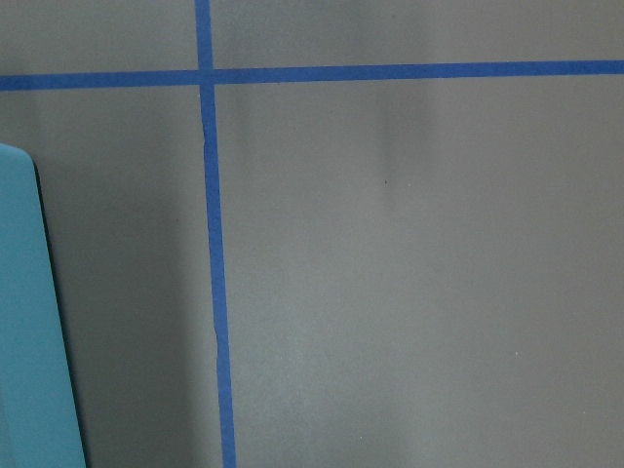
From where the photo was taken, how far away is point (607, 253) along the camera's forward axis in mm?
351

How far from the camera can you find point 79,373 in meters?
0.337

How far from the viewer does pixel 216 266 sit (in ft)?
1.097

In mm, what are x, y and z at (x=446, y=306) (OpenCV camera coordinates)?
(104, 58, 349)

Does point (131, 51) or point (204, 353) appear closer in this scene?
point (131, 51)

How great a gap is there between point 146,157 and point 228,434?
0.220 metres

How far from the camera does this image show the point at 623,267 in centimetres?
35.3

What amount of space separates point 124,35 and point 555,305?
1.241 ft

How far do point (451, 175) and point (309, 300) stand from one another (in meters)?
0.143

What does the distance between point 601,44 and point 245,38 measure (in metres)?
0.262

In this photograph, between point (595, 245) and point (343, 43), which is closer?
point (343, 43)

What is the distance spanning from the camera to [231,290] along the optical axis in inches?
13.27

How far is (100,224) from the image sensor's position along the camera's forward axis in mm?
325

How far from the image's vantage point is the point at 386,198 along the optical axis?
0.336m

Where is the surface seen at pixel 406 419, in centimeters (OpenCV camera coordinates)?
(7.5, 14.9, 35.8)

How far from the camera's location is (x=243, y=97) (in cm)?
32.1

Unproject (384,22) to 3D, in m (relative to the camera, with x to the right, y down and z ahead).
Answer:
(0.052, -0.150, 0.321)

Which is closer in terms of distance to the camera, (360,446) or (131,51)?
(131,51)

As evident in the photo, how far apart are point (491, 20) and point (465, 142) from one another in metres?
0.089

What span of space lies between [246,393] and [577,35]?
0.366m

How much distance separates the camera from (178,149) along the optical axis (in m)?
0.323
